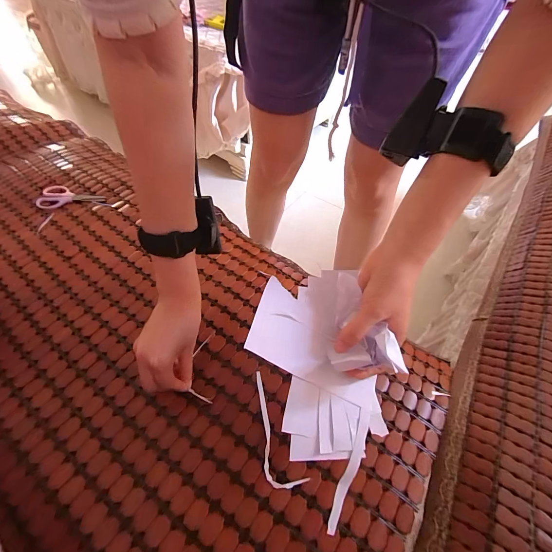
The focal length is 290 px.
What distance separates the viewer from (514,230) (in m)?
0.616

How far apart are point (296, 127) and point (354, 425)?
0.469 metres

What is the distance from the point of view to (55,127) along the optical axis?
0.725 meters

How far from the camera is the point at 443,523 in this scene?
11.46 inches

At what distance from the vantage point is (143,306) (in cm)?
41.9

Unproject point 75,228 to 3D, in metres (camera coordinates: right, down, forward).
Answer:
(-0.346, -0.083, 0.507)

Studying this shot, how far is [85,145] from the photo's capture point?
67.6 cm

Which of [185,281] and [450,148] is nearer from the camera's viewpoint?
[450,148]

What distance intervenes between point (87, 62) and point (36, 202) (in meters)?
1.263

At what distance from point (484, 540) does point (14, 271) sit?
0.663 m

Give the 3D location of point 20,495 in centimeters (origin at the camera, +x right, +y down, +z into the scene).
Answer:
(-24.8, 21.3, 28.5)

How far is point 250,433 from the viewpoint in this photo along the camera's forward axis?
32.3cm

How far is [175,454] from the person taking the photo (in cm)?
31.1

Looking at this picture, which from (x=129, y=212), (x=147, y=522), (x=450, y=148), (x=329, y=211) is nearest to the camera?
(x=450, y=148)

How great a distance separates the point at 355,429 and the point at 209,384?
18.0 cm

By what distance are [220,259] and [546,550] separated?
0.478 meters

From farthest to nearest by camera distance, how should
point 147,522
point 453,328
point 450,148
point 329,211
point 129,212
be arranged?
point 329,211, point 453,328, point 129,212, point 147,522, point 450,148

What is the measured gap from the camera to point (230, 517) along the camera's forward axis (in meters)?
0.279

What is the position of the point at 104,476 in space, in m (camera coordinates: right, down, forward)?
(-0.173, 0.202, 0.296)

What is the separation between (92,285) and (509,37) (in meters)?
0.533

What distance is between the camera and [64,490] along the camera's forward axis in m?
0.287

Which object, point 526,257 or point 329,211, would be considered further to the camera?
point 329,211
